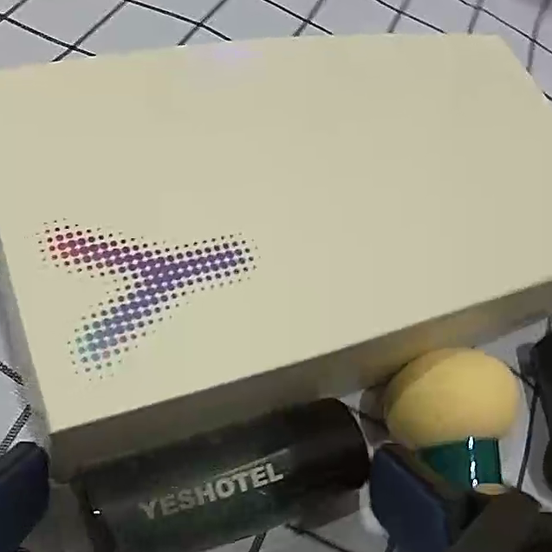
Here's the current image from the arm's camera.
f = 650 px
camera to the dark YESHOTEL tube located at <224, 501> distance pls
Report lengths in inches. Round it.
Close to 5 inches.
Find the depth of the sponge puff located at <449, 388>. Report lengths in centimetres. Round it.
Maybe 15 centimetres.
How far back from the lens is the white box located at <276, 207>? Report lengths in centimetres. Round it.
That's 14 centimetres.
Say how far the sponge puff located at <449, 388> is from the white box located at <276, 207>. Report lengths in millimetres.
Straight line: 63 millimetres.
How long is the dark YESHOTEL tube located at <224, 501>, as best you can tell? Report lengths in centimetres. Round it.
That's around 7 centimetres.
